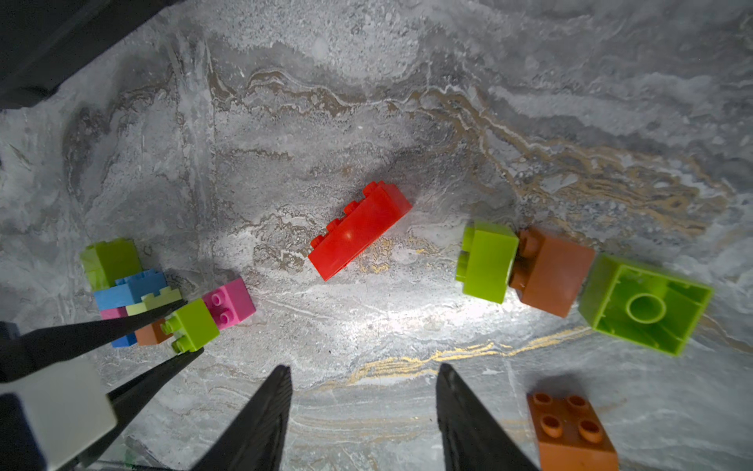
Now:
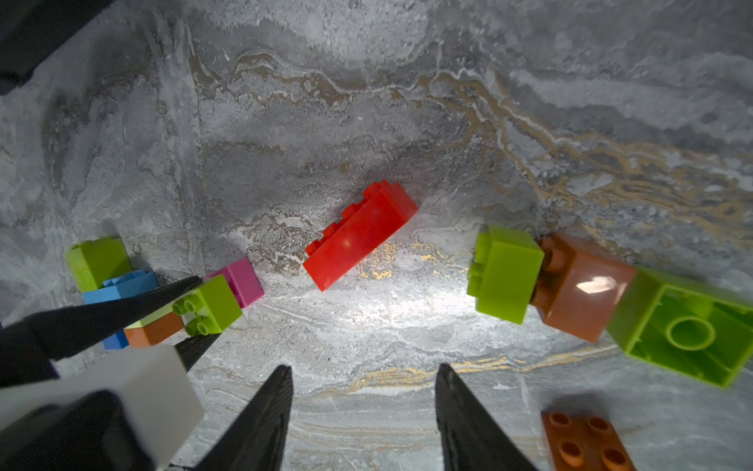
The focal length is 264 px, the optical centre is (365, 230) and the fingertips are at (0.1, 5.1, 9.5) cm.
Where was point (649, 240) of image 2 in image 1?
[611, 231]
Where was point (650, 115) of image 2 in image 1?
[606, 124]
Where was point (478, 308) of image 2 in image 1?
[464, 292]
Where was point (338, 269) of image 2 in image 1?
[339, 261]
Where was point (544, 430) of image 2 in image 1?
[529, 411]
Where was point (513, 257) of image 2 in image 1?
[493, 244]
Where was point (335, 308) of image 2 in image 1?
[336, 302]
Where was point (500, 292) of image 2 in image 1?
[482, 275]
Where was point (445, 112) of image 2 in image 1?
[434, 121]
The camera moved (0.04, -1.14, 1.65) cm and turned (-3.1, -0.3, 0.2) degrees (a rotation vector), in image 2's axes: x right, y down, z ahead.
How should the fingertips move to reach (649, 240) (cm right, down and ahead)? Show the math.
In image 1: (611, 231)
Lens distortion: small
Corrected for the turn = (611, 231) rotated by (3.1, 0.3, -0.2) degrees = (614, 216)
Shift in x = 614 − 649 = -35 px
Pixels from centre = 614 − 365 = 249 px
Depth = (focal length × move right − pixels from centre × move ahead) ÷ shift = (264 × 0.04 − 249 × 1.65) ÷ (-35) = (10.56 − 410.85) ÷ (-35) = -400.29 ÷ (-35) = 11.4 cm
Right of the camera = (x − centre x) × depth ÷ focal length = (649 − 365) × 11.4 ÷ 264 = 12.3 cm
Down from the camera = (y − centre y) × depth ÷ focal length = (240 − 230) × 11.4 ÷ 264 = 0.4 cm
Offset = (right, down, depth) − fingertips = (12.3, 0.4, 11.4) − (0.1, 5.1, 9.5) = (12.2, -4.7, 1.9) cm
Between the fingers? no
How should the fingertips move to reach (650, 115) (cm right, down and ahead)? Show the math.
In image 1: (606, 124)
Lens distortion: small
Corrected for the turn = (606, 124) rotated by (3.1, 0.3, -0.2) degrees = (614, 106)
Shift in x = 614 − 650 = -36 px
Pixels from centre = 614 − 365 = 249 px
Depth = (focal length × move right − pixels from centre × move ahead) ÷ shift = (264 × 0.04 − 249 × 1.65) ÷ (-36) = (10.56 − 410.85) ÷ (-36) = -400.29 ÷ (-36) = 11.1 cm
Right of the camera ≈ 12.1 cm
Down from the camera ≈ -4.5 cm
Offset = (right, down, depth) − fingertips = (12.1, -4.5, 11.1) − (0.1, 5.1, 9.5) = (12.0, -9.6, 1.6) cm
Between the fingers? no
